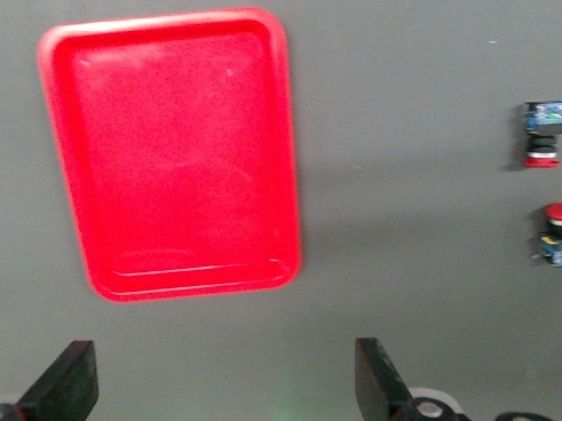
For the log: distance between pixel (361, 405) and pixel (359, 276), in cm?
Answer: Roughly 46 cm.
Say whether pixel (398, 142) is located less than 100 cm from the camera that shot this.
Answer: Yes.
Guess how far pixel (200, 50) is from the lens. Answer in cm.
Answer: Roughly 49 cm.
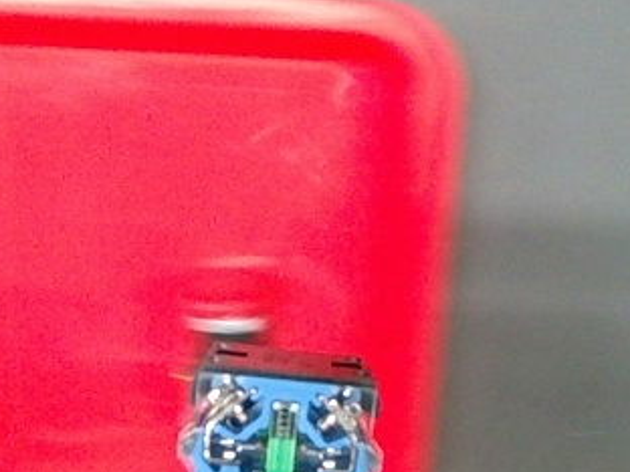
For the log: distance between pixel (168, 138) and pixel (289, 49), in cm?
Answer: Roughly 7 cm.
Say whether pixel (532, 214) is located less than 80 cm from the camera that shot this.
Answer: Yes.
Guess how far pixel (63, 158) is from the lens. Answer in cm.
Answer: Roughly 36 cm.
